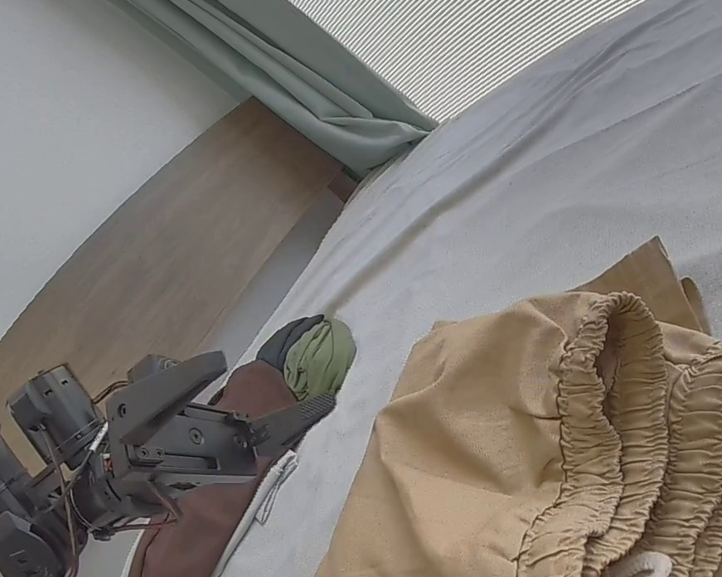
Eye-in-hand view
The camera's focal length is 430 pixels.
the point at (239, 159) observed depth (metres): 1.3
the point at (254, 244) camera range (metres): 1.2
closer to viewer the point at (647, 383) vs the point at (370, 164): point at (647, 383)
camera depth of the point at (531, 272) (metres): 0.4
